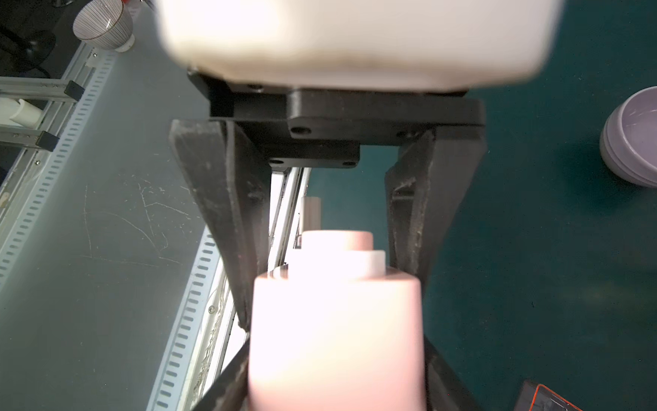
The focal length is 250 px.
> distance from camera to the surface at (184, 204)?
Roughly 420 mm from the viewpoint.
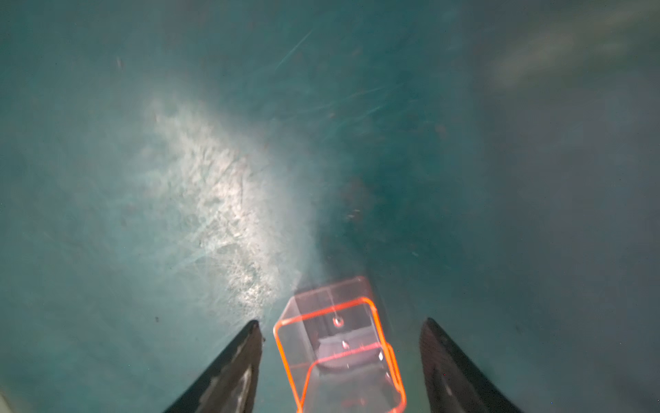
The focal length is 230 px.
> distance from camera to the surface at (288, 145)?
Roughly 122 mm from the viewpoint.
